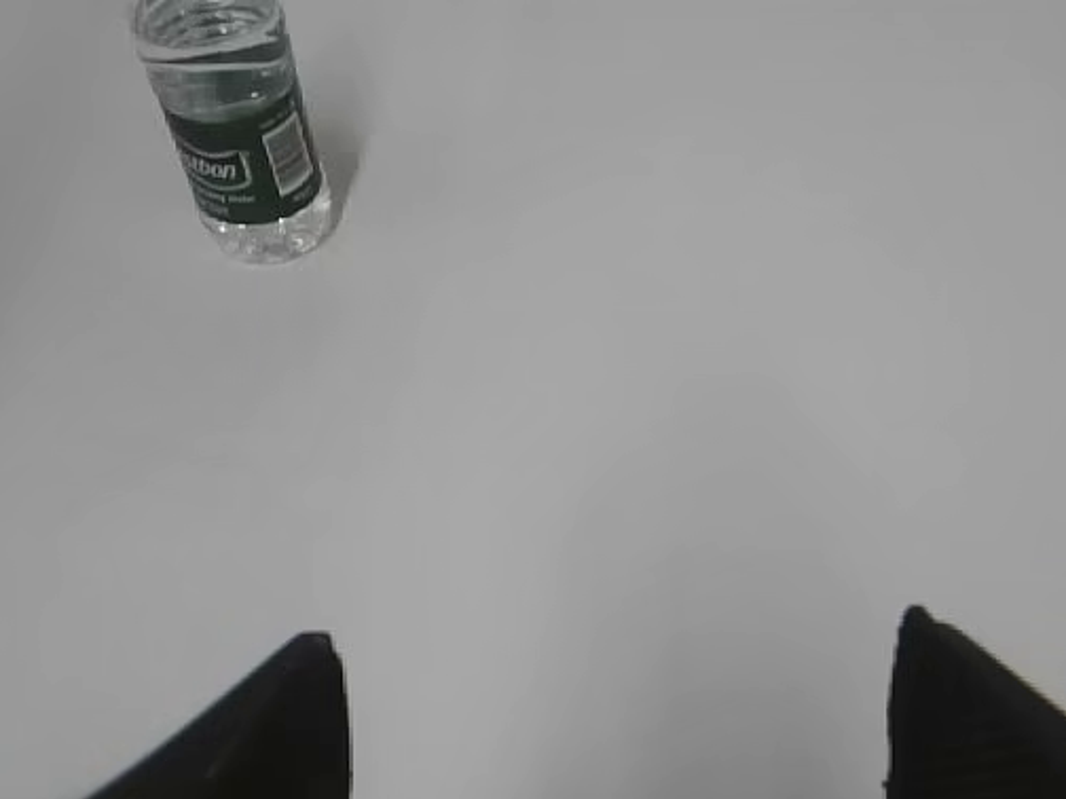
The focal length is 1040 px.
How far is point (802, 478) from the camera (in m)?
0.413
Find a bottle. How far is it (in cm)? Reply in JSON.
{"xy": [216, 58], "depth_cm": 41.2}
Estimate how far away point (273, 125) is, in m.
0.436
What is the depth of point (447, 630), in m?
0.371
